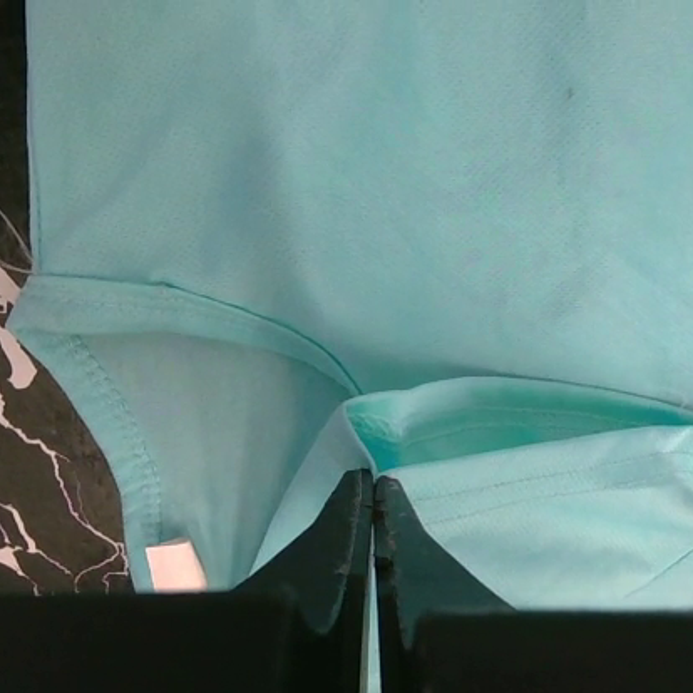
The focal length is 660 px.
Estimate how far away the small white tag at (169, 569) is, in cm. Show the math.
Actual size ≈ 1.6 cm
Endpoints: (150, 574), (199, 563)
Apparent size = √((199 − 150)² + (574 − 563)²) = 50 px
Distance from the camera = focal length × actual size / apparent size = 660 × 1.6 / 50 = 21.1 cm
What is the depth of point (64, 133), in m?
0.16
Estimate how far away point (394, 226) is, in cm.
18.5
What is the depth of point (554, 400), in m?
0.21
